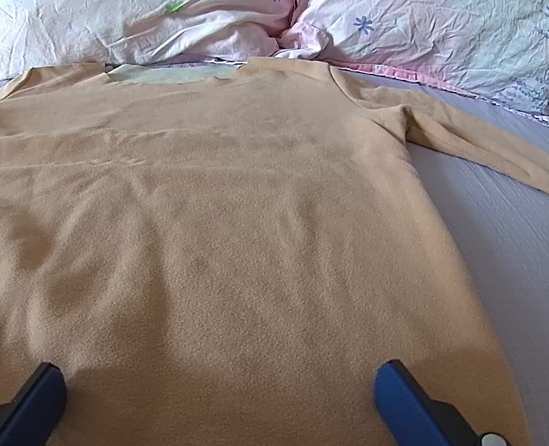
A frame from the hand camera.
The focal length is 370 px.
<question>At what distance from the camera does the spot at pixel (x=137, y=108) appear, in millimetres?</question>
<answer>256 mm</answer>
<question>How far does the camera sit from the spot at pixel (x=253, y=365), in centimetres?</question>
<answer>10.9 cm</answer>
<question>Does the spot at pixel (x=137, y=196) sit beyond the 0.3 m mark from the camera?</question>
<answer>No</answer>
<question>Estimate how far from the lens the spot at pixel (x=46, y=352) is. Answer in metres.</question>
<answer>0.099 m</answer>
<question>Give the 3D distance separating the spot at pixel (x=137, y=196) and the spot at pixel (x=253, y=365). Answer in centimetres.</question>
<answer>9.9 cm</answer>
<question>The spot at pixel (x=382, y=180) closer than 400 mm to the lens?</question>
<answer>Yes</answer>
